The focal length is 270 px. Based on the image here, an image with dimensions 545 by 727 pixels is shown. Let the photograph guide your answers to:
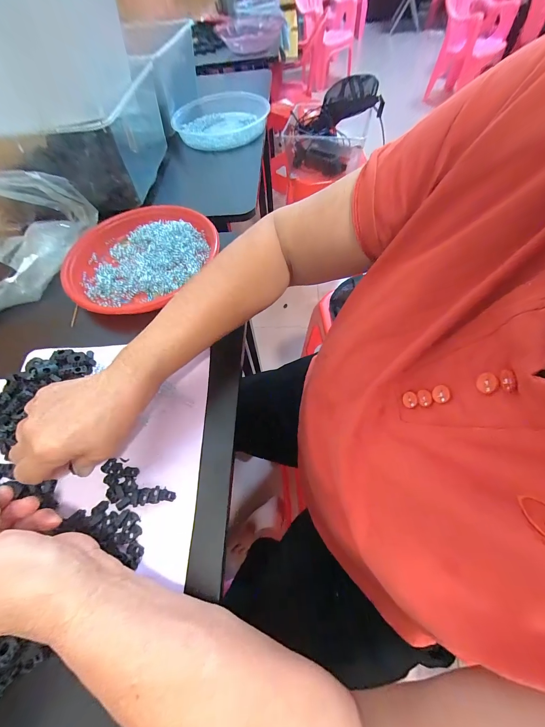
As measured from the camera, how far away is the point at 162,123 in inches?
23.37

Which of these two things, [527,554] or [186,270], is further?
[186,270]

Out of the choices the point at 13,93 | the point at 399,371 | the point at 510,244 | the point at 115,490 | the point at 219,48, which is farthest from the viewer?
the point at 219,48

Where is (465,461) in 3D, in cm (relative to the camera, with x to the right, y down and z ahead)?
(11.9, 6.0, 16.4)

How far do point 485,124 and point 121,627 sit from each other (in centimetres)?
37.5

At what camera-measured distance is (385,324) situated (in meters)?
0.220

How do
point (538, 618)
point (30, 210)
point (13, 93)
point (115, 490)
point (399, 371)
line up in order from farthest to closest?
1. point (13, 93)
2. point (30, 210)
3. point (115, 490)
4. point (399, 371)
5. point (538, 618)

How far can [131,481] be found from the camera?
0.894 ft

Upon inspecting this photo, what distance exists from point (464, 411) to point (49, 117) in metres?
1.447

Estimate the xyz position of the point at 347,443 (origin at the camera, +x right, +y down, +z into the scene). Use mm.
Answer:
(65, 69, 231)

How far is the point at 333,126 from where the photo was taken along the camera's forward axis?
3.355 ft

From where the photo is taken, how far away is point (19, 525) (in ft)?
0.706

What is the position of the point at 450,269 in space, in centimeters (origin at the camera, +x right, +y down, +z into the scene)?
(11.9, -6.3, 17.8)

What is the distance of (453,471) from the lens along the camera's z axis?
0.168 meters

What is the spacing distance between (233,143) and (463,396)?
72.4 centimetres

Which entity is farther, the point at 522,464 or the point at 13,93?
the point at 13,93

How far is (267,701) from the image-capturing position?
0.165 m

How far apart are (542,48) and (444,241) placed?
0.315 ft

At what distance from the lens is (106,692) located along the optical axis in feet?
0.512

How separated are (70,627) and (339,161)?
4.623ft

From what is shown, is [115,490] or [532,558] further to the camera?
[115,490]

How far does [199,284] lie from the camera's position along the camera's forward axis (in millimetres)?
281

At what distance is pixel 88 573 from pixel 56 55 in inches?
42.84
